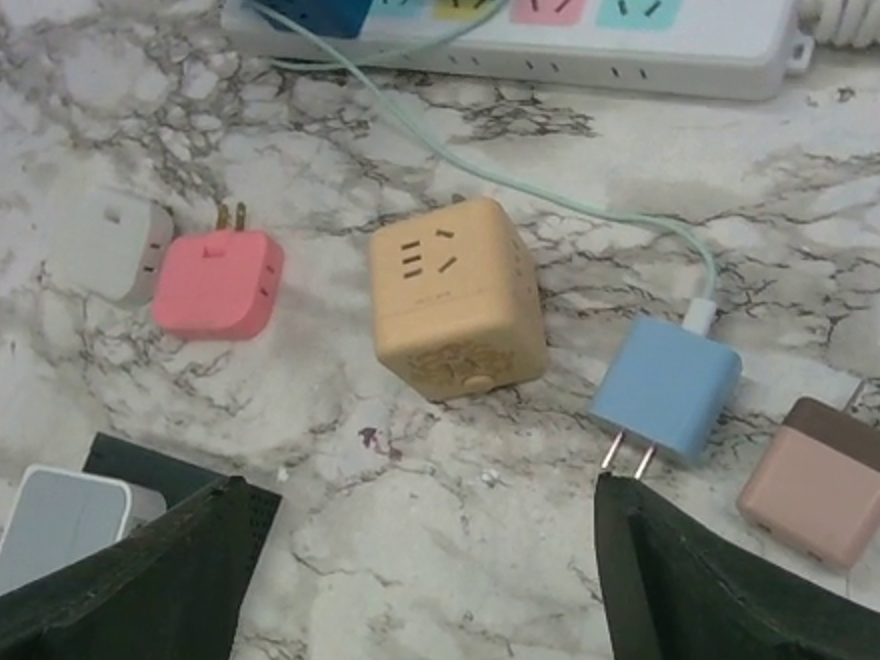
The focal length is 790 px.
Q1. As seen from the wrist camera, should the adapter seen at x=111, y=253 be pushed left or right so that it lines up with the gripper?
A1. Right.

Q2. In this image, would the plug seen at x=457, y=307 be right or left of the adapter?
A2. Right.

Q3. Does the adapter have to move farther from or closer to the camera to get to the plug?
A3. Closer.

